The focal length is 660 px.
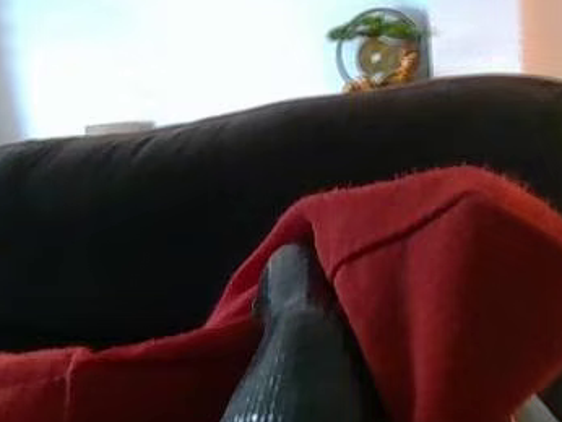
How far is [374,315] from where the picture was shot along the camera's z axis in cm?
6.3

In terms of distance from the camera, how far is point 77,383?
84mm

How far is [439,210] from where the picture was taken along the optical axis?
6.6 centimetres

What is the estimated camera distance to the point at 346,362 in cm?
6.0

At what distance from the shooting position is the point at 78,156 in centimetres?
67.1

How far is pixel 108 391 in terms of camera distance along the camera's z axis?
8.3cm

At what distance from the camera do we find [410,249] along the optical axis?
6.5 centimetres

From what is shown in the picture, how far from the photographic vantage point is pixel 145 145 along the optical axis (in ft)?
2.044

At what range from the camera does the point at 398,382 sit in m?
0.059
